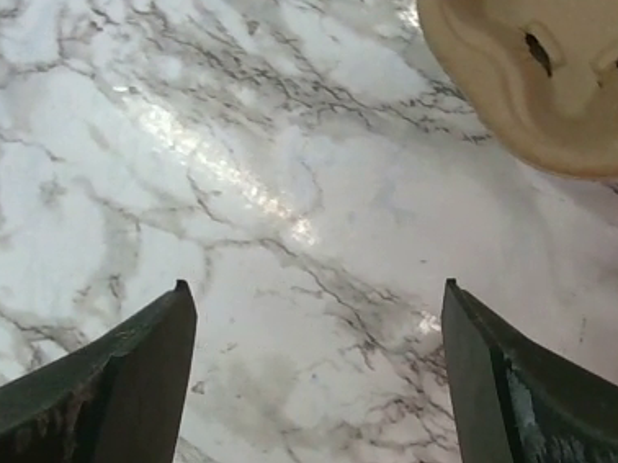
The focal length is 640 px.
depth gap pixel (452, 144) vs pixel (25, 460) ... 21 centimetres
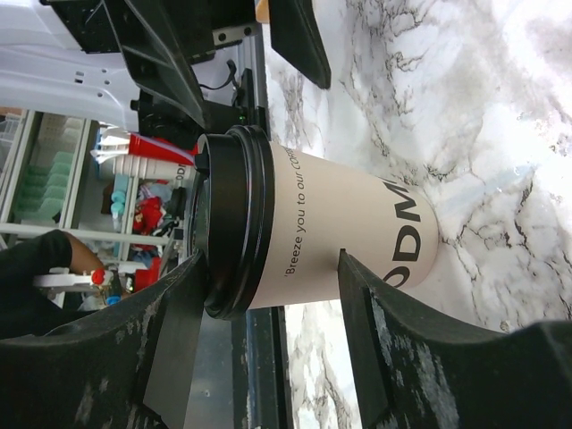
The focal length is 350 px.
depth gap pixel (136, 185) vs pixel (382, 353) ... 213 centimetres
